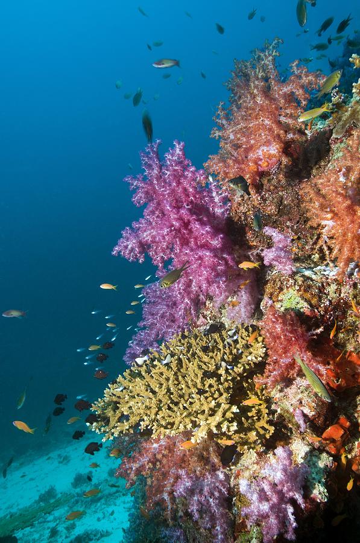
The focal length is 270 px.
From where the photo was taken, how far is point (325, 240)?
3422mm

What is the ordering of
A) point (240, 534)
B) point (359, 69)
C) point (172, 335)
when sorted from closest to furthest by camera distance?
point (240, 534) → point (172, 335) → point (359, 69)

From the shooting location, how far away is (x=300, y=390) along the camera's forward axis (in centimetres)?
321

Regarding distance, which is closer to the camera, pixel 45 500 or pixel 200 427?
pixel 200 427

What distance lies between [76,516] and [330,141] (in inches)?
341

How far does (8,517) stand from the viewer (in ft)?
36.6

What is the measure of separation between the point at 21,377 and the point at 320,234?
99.2 ft

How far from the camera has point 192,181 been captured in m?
4.34

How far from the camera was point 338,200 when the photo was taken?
9.38 ft

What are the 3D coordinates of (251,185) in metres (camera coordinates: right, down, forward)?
(1.10, -1.33, 4.18)

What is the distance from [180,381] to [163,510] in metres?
1.90

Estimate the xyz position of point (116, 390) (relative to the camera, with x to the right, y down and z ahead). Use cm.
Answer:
(-110, 207, 469)

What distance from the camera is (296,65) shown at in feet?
14.0

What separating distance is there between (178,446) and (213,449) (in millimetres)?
635

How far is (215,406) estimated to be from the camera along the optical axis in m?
3.38

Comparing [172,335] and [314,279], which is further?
[172,335]

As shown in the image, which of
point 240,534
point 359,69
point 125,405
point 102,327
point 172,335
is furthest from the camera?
point 102,327

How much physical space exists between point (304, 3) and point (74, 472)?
65.4 feet

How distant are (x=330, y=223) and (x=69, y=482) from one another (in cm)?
1644

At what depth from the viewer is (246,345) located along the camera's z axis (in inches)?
154

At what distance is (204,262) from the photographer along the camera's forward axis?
4137 millimetres

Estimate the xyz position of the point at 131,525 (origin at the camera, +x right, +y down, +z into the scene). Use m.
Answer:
(-0.88, 4.56, 4.84)

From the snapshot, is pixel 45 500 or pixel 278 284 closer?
pixel 278 284
